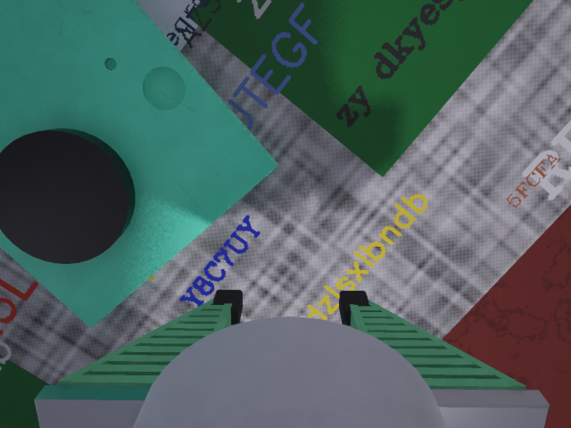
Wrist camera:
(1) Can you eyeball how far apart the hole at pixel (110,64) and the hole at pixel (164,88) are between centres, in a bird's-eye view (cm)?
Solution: 2.2 centimetres
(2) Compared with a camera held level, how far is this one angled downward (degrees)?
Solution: 75°
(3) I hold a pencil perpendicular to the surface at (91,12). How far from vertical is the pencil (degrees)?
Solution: 0°
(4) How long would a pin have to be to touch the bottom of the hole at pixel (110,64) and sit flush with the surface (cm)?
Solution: 0.3 centimetres
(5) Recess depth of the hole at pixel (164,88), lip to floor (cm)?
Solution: 0.4 centimetres
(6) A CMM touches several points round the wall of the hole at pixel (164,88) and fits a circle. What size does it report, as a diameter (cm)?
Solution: 1.7 centimetres
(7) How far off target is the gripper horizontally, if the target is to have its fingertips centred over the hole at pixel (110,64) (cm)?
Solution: 11.0 centimetres
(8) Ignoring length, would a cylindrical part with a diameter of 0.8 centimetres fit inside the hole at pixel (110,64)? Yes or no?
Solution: no
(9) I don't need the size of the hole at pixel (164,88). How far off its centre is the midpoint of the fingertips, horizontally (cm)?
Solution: 9.1 centimetres
